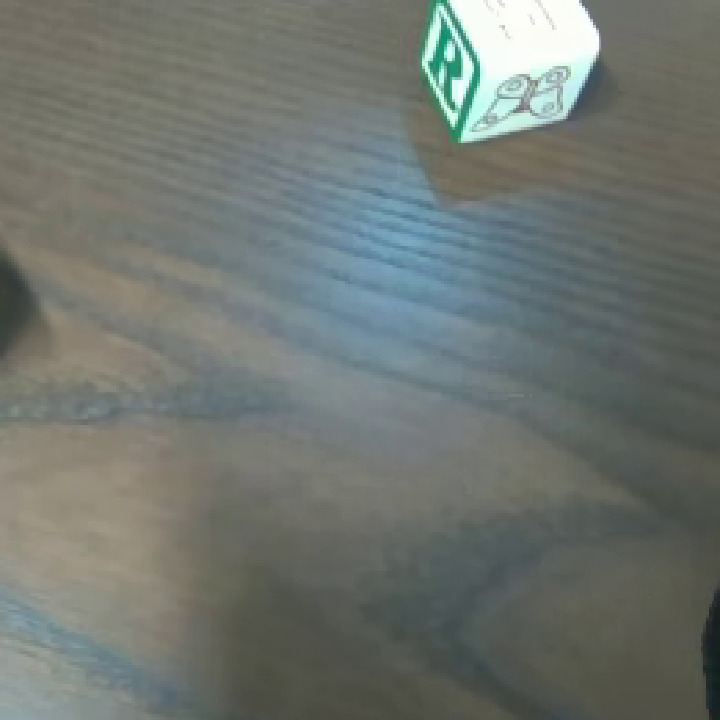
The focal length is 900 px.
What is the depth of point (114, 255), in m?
0.213
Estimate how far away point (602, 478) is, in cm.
19.0
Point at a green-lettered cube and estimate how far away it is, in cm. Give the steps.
Position in the image: (511, 51)
Edge pixels: (419, 69), (597, 29)
Size in the image = √((597 − 419)² + (69 − 29)²) = 182 px
True size ≈ 4.4 cm
Depth = focal length × true size ÷ size in the image = 900 × 4.4 ÷ 182 = 21.8 cm
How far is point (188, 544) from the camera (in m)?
0.183
